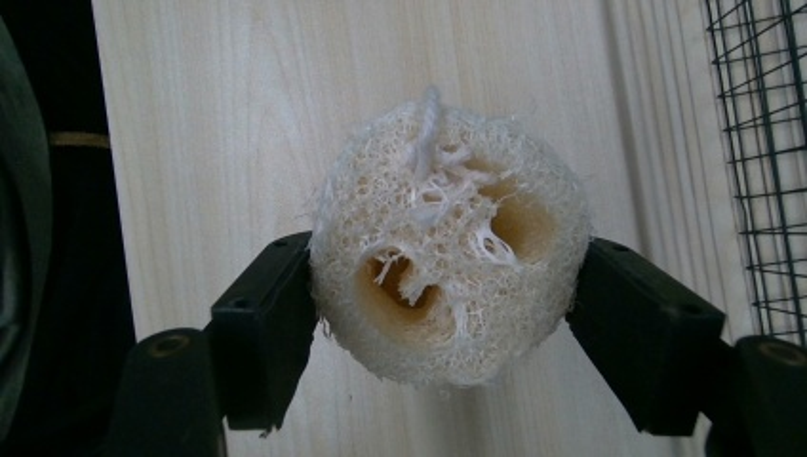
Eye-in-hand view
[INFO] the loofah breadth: 0.056 metres.
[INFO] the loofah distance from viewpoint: 0.079 metres.
